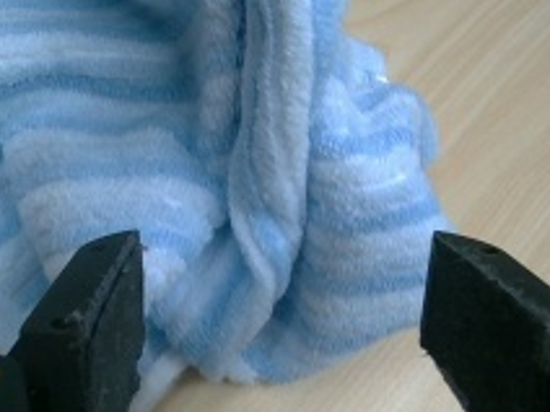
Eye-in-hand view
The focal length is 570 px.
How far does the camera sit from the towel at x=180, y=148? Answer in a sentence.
From the viewpoint of this photo, the towel at x=180, y=148 is 0.142 meters away.
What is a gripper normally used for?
A gripper is normally used for grasping and holding objects.
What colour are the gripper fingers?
The gripper fingers are black.
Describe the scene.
A soft, fluffy cloth with blue and pale stripes lies bunched up on a light wood-grain surface. Two dark gripper fingers are visible at the lower left and lower right edges of the photo.
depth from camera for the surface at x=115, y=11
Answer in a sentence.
The camera's distance to the surface at x=115, y=11 comes out to 0.171 meters.
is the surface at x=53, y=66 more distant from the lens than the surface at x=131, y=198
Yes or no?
yes
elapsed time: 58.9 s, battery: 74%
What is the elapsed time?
The elapsed time is 58.9 s.
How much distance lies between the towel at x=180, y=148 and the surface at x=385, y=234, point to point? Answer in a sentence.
Measured in 3D, the distance from the towel at x=180, y=148 to the surface at x=385, y=234 is 0.055 meters.
